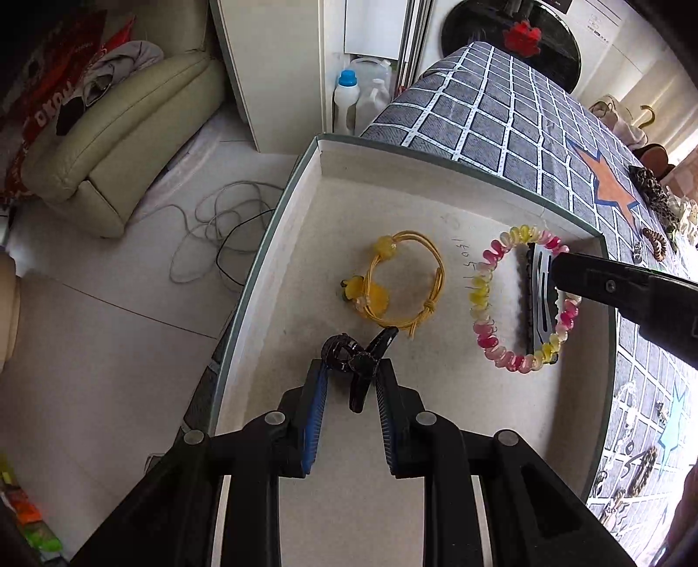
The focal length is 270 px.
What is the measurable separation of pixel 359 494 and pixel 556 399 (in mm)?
133

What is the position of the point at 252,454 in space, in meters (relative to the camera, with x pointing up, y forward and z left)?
(-0.043, 0.062, 0.028)

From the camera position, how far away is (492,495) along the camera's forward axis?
0.170 ft

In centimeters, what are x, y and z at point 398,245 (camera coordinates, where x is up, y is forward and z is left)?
(3.0, 15.0, -2.6)

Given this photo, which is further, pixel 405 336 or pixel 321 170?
pixel 321 170

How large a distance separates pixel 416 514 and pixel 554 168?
30.9 centimetres

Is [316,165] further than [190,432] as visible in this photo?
Yes

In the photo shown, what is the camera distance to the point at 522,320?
0.458ft

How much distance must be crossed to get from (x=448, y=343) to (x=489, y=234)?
0.078m

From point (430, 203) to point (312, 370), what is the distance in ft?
0.406

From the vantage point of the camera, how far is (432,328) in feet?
0.448

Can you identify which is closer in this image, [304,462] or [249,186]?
[304,462]

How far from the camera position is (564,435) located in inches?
4.71

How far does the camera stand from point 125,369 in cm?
63.5

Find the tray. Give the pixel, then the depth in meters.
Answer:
(279,227), 0.124 meters

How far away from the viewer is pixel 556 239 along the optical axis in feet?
0.361

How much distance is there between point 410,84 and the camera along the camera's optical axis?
627 mm

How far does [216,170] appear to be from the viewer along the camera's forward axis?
83.9 centimetres
